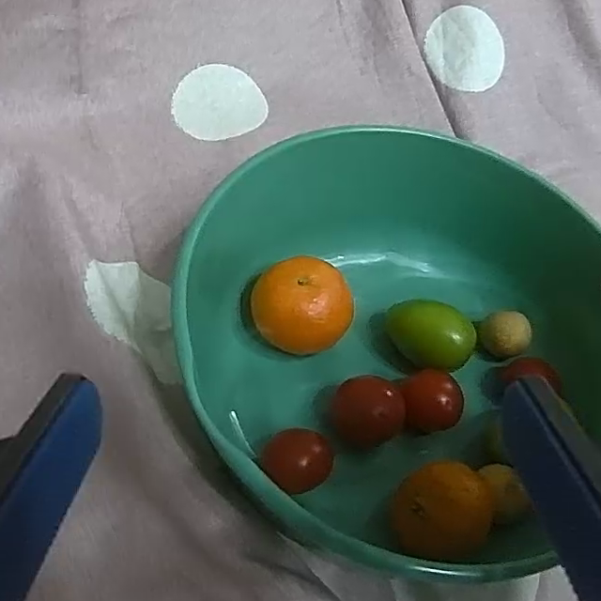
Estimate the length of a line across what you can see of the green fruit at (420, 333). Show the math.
Physical size: about 4.3 cm
Endpoints: (384, 330), (476, 340)
Size in the image = sqrt((476 - 384)^2 + (340 - 330)^2) = 93 px
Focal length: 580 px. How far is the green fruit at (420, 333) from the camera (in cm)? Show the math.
Depth = focal length * physical size / size in the image = 580 * 4.3 / 93 = 26.8 cm
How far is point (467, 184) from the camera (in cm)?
28.7
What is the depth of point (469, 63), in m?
0.414
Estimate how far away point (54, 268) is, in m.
0.246
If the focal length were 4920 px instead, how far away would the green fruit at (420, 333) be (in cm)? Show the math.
Depth = focal length * physical size / size in the image = 4920 * 4.3 / 93 = 227.5 cm
